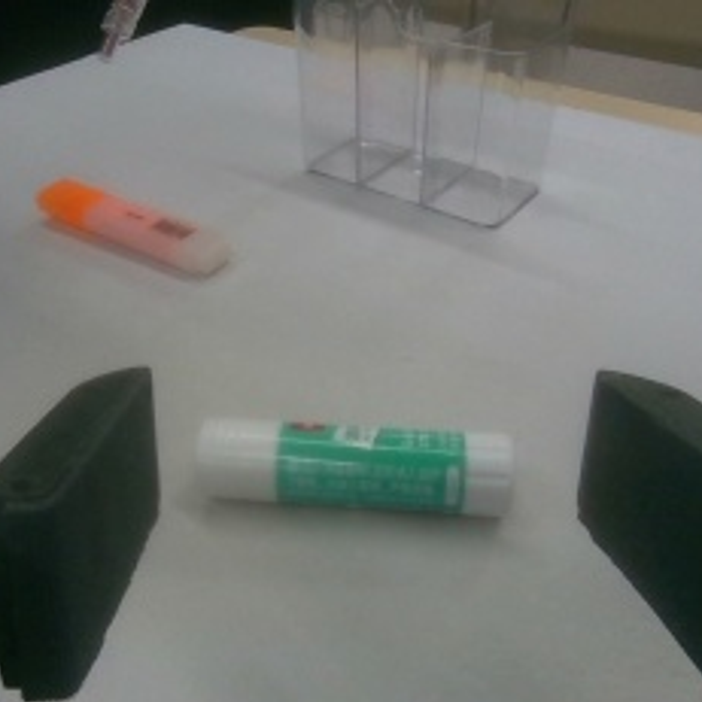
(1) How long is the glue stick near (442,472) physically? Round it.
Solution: Around 9 centimeters
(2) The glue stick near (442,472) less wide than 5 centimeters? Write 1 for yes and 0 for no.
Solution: 1
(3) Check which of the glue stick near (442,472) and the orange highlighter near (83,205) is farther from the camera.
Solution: The orange highlighter
